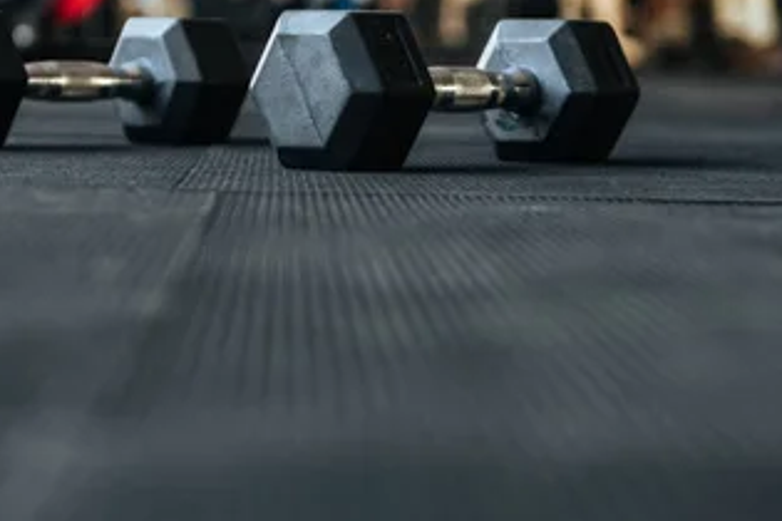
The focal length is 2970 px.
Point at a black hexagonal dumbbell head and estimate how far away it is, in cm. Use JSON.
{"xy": [343, 90], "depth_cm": 230.1}
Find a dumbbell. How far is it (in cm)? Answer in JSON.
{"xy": [395, 90], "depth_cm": 229.6}
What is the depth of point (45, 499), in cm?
137.2
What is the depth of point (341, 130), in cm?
233.6
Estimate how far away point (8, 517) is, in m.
1.358
